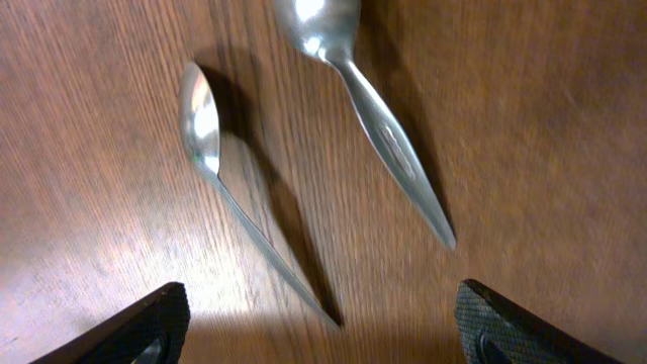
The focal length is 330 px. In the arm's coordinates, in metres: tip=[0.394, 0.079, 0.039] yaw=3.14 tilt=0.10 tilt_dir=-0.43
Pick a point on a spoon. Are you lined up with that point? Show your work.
Spoon: pixel (317, 21)
Where the gripper would land: (333, 215)
Gap right in the picture ≈ -0.005 m
Gap up in the picture ≈ 0.075 m
Picture right, in the arm's axes = (cos(yaw), sin(yaw)) = (cos(3.14), sin(3.14)) = (-1.000, 0.002)
Picture up, in the arm's axes = (-sin(yaw), cos(yaw)) = (-0.002, -1.000)
Move = gap right × picture right + gap up × picture up = -0.005 × (-1.000, 0.002) + 0.075 × (-0.002, -1.000) = (0.005, -0.075) m
Target = tip + move = (0.394, 0.079) + (0.005, -0.075) = (0.399, 0.004) m
Distance to move = √(0.005² + (-0.075)²) = 0.075 m
Lined up (within 0.02 m)? 0.075 ≥ 0.02, so no
